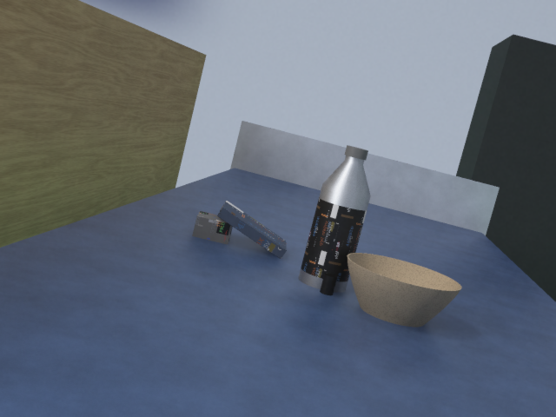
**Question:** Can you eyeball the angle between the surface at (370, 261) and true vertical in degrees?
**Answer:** Approx. 22°.

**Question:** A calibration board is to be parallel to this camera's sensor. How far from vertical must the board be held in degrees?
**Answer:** Approx. 8°.

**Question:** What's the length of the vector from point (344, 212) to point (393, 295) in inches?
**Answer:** Approx. 5.8 in.

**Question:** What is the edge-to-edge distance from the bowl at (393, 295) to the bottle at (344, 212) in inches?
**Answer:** Approx. 0.4 in.

